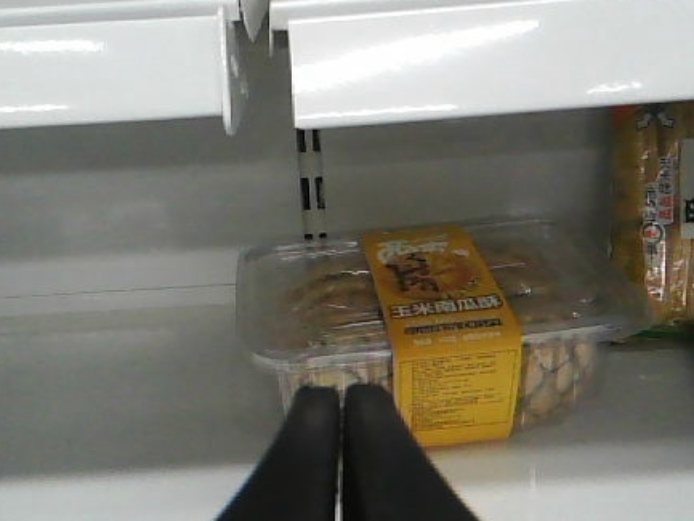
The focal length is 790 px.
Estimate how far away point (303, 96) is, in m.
0.207
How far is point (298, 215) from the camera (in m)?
0.635
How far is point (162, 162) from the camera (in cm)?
61.5
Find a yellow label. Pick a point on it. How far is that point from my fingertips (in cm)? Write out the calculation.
Where the fingertips would meet: at (343, 444), depth ~ 12.0 cm
Yellow label: at (428, 327), depth ~ 44.2 cm
Forward = object depth - fingertip depth = 44.2 - 12.0 = 32.2 cm
Right of the fingertips ~ 4.8 cm
Down from the fingertips ~ 1.5 cm
Straight-line distance = sqrt(forward**2 + right**2 + down**2) = sqrt(32.2**2 + 4.8**2 + 1.5**2) = 32.6 cm
